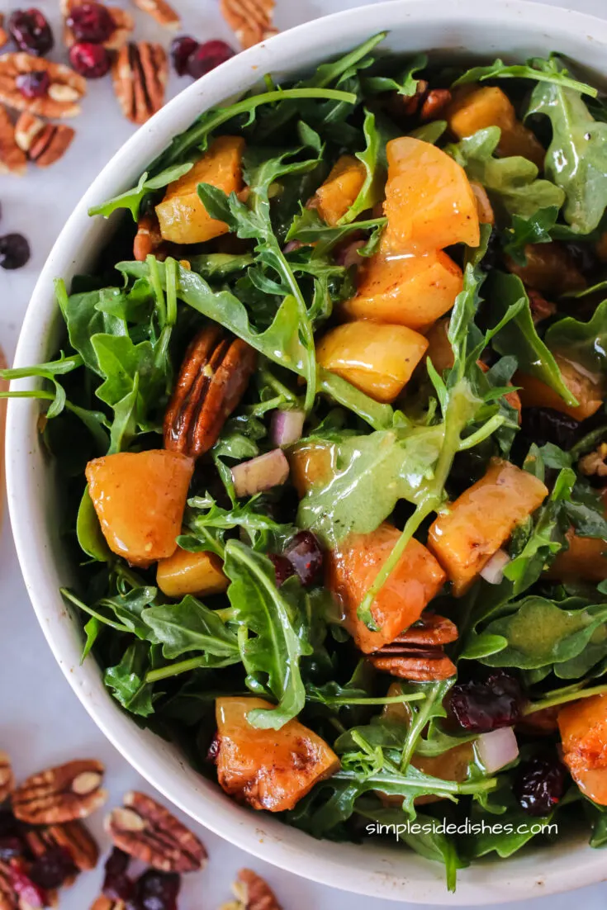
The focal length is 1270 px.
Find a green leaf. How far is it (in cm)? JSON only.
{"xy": [267, 632], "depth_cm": 28.4}
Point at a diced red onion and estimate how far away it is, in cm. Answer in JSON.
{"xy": [260, 473], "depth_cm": 28.6}
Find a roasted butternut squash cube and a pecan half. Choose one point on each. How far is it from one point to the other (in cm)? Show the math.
Roasted butternut squash cube: at (482, 520), depth ≈ 28.2 cm
Pecan half: at (206, 391), depth ≈ 28.7 cm
Difference in the image plane ≈ 6.8 cm
Depth difference = 28.7 − 28.2 = 0.5 cm
Total distance = √(difference in the image plane² + depth difference²) = √(6.8² + 0.5²) = 6.8 cm
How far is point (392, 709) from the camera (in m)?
0.298
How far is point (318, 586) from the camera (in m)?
0.291
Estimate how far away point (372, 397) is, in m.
0.288
